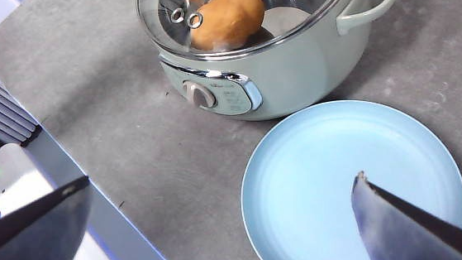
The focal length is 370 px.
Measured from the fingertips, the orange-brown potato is 12 inches away.
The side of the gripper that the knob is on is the left.
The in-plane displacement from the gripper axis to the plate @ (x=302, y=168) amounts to 3 inches to the right and 5 inches down.
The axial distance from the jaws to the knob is 10 inches.
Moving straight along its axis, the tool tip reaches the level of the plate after 9 inches.
